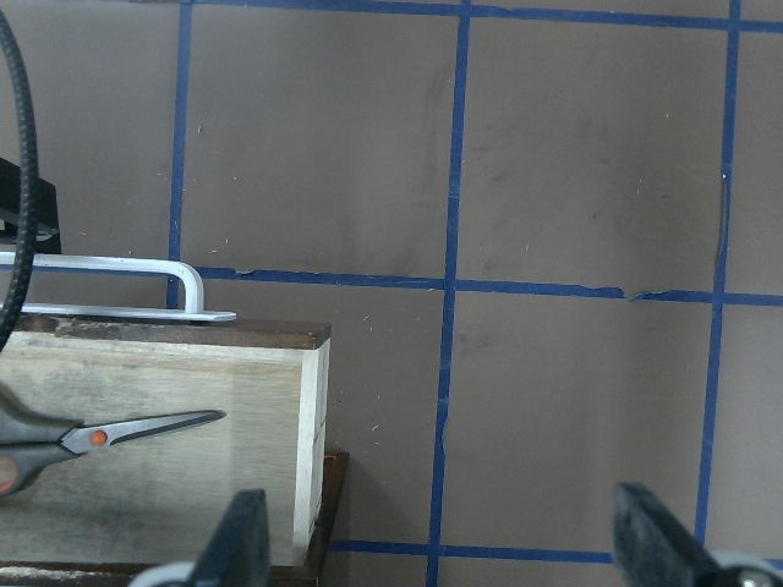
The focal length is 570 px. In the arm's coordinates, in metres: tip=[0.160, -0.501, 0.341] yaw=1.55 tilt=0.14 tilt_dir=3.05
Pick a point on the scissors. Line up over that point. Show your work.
Scissors: at (37, 440)
Spot straight below the gripper: (408, 372)
Gap right in the picture ≈ -0.226 m
Gap up in the picture ≈ -0.019 m
Picture right, in the arm's axes = (cos(yaw), sin(yaw)) = (cos(1.55), sin(1.55)) = (0.021, 1.000)
Picture up, in the arm's axes = (-sin(yaw), cos(yaw)) = (-1.000, 0.021)
Move = gap right × picture right + gap up × picture up = -0.226 × (0.021, 1.000) + (-0.019) × (-1.000, 0.021) = (0.014, -0.226) m
Goal = tip + move = (0.160, -0.501) + (0.014, -0.226) = (0.174, -0.727) m
Length of the move = √(0.014² + (-0.226)²) = 0.226 m
Lined up before the move (within 0.02 m)? 0.226 ≥ 0.02, so no
